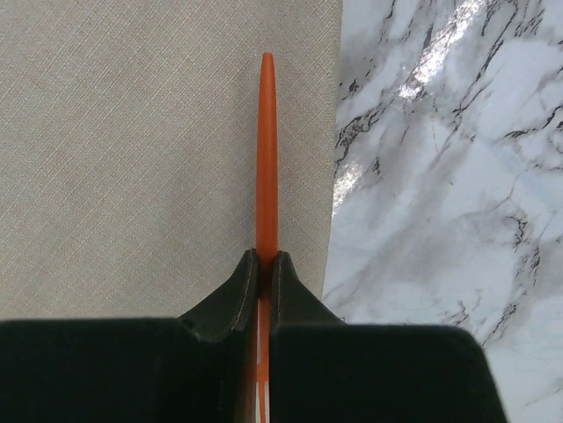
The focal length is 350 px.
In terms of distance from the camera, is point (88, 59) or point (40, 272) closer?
point (88, 59)

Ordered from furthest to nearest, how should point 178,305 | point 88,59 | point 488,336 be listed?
point 488,336 → point 178,305 → point 88,59

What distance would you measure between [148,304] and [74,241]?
4.6 centimetres

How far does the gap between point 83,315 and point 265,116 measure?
13.8 cm

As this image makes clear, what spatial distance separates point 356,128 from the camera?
0.487 feet

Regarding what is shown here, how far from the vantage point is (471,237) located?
6.75 inches

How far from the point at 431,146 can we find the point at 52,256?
7.17 inches

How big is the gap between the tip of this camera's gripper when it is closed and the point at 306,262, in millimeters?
24

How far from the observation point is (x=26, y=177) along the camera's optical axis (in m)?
0.146

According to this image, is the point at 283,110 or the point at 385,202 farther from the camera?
the point at 385,202

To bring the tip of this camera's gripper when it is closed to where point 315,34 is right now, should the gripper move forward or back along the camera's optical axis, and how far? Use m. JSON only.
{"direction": "back", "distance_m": 0.020}

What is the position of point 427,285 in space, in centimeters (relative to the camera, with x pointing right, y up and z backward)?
(7.6, -3.6, -18.1)

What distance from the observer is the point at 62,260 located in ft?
0.531

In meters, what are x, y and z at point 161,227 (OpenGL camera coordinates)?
(-0.056, -0.006, -0.158)

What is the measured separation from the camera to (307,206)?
0.510ft

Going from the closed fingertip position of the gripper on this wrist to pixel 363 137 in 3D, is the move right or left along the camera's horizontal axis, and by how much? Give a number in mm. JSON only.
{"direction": "right", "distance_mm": 41}

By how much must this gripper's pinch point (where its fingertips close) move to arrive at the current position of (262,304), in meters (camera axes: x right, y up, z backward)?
(-0.001, -0.012, 0.030)

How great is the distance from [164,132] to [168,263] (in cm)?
6.2

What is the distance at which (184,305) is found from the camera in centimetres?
17.4

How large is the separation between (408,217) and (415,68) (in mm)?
66

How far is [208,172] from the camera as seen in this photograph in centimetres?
14.9

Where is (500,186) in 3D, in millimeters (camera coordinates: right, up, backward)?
(103, 14, -162)

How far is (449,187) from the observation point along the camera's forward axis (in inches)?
6.33

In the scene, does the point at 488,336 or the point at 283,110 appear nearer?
the point at 283,110

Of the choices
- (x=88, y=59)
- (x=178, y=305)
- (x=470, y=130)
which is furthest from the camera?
(x=178, y=305)

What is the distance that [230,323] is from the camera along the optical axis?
0.245 feet

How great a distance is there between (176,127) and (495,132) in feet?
0.457
